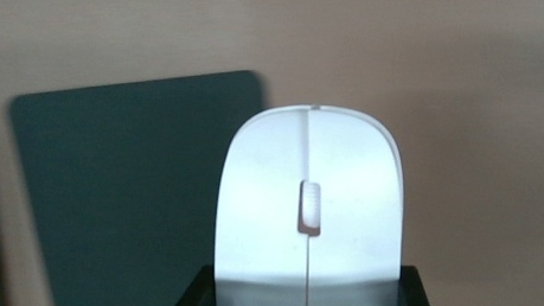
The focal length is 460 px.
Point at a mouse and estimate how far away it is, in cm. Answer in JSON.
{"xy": [311, 201], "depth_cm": 13.6}
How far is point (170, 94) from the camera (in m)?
0.271
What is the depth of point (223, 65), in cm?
26.7
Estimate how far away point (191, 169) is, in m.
0.276
